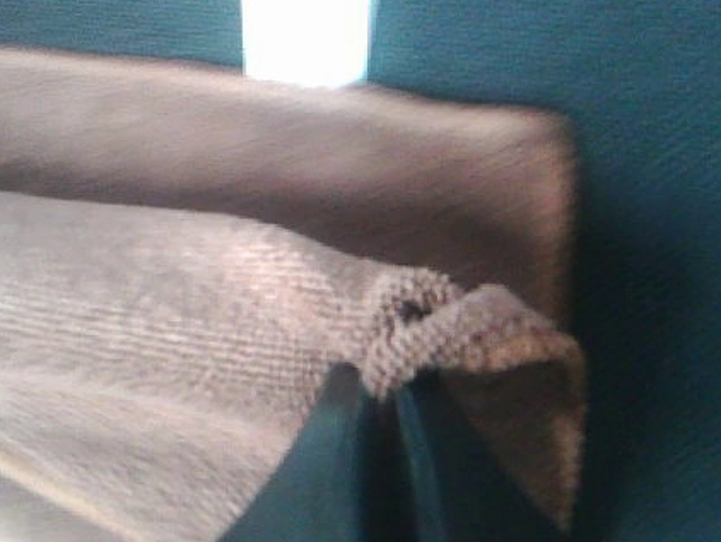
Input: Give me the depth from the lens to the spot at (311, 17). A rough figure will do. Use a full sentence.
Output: The camera sees the spot at (311, 17) at a depth of 144 millimetres.
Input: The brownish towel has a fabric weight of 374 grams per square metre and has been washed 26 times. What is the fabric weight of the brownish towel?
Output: The brownish towel has a fabric weight of 374 grams per square metre.
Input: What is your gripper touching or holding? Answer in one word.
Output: Cloth
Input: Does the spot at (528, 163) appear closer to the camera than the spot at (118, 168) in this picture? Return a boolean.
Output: True
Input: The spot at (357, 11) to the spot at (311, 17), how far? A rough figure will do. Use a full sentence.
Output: The spot at (357, 11) and the spot at (311, 17) sit about 9 millimetres from each other.
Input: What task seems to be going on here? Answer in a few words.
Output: Folding or picking up a towel
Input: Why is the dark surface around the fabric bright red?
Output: The dark surface isn't bright red; it's a dark blue-green.
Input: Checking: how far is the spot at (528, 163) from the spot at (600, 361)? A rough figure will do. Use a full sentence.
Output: The spot at (528, 163) and the spot at (600, 361) are 32 millimetres apart.
